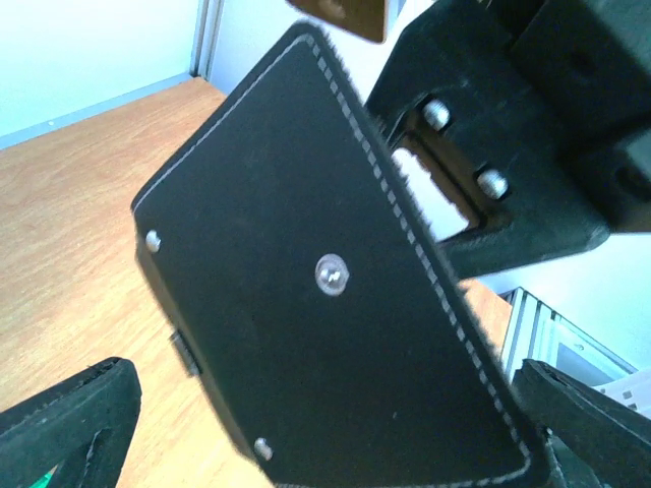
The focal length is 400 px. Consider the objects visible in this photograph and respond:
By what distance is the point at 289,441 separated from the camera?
11.3 centimetres

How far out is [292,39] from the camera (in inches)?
3.41

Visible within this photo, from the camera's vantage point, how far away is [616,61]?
0.063m

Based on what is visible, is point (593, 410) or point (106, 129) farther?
point (106, 129)

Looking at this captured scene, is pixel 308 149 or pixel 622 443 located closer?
pixel 622 443

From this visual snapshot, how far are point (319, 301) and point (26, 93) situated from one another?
605mm

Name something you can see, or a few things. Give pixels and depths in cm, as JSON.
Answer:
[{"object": "black card holder", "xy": [305, 305], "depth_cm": 9.8}]

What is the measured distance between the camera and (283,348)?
105 millimetres

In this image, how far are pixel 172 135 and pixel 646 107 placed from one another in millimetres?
651

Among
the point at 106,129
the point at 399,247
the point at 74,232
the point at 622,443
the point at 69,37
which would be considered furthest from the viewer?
the point at 106,129

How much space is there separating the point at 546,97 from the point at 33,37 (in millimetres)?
600

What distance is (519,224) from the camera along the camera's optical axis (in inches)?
3.47

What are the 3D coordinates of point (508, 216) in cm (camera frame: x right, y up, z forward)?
(4.2, 0.6, 8.9)

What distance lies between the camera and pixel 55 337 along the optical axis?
39.6 cm

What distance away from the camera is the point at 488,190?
0.296 ft

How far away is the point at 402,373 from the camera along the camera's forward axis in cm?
8.8

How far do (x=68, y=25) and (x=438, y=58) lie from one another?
0.594m

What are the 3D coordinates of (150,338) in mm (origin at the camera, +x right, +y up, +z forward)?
(-186, -105, 429)
